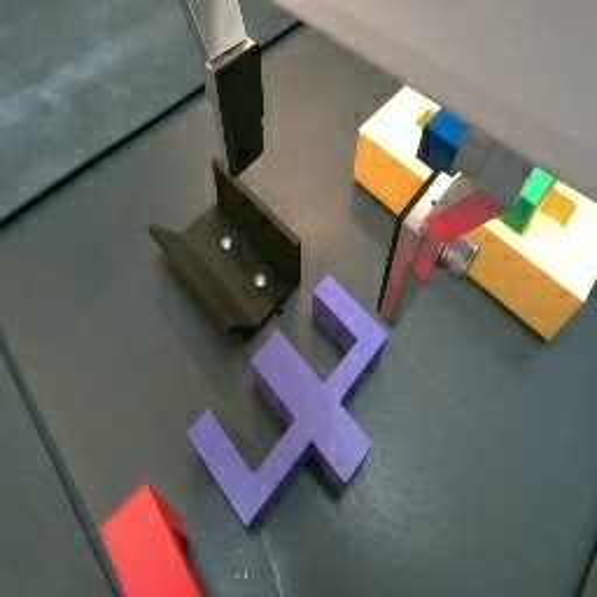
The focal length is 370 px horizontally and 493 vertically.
Q1. Estimate depth: point (239,285).
A: 22.3 cm B: 35.1 cm
A1. B

Q2. depth from camera for point (355,523)
A: 16.8 cm B: 26.8 cm
A2. B

Q3. What is the distance between the camera and point (532,222)?
A: 32.2 cm B: 66.1 cm C: 15.7 cm D: 7.7 cm
A3. A

